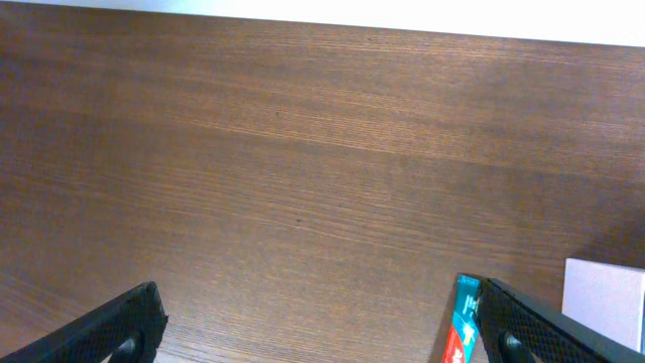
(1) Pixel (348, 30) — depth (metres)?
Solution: It's roughly 0.393 m from the lens.
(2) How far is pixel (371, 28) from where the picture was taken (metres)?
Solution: About 0.390 m.
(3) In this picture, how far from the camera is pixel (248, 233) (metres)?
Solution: Around 0.376 m.
